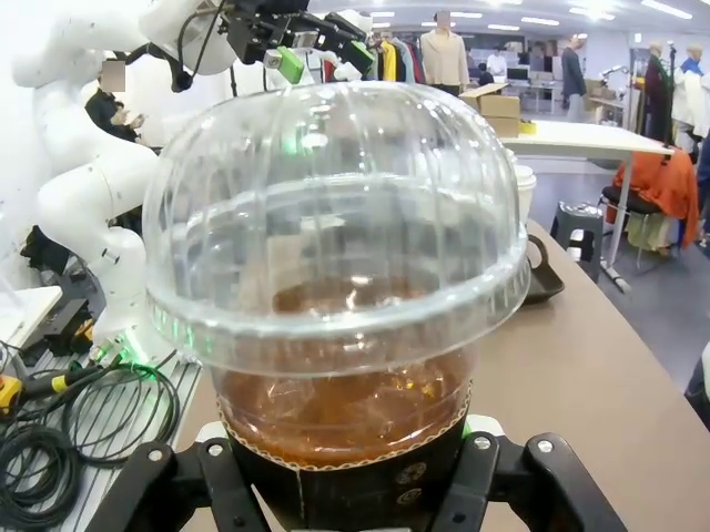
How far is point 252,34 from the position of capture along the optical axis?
1.040ft

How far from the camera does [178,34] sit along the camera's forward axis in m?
0.39

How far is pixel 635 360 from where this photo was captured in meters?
0.42

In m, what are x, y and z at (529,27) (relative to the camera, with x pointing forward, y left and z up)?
(4.838, -2.621, 3.779)

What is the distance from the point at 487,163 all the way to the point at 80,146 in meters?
0.73

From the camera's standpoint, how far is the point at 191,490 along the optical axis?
0.09m

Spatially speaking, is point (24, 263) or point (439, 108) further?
point (24, 263)

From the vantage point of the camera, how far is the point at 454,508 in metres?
0.08

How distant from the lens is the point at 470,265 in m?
0.08

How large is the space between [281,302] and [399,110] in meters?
0.05

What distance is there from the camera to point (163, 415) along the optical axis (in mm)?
590

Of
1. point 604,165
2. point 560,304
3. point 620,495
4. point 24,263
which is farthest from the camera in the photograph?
point 604,165

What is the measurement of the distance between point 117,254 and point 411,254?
668 millimetres

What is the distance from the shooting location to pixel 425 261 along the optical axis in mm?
77

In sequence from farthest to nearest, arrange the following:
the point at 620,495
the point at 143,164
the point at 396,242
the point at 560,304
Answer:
1. the point at 143,164
2. the point at 560,304
3. the point at 620,495
4. the point at 396,242

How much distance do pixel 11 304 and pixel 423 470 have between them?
1170mm

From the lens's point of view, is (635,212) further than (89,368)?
Yes

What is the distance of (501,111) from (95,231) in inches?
61.39

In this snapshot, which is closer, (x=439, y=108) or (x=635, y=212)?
(x=439, y=108)

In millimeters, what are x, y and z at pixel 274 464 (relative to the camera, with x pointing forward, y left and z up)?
(86, 19, -44)

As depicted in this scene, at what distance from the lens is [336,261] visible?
0.08 meters

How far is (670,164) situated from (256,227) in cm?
289.4

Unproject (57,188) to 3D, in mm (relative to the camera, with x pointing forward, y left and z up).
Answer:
(501, 474, 140)
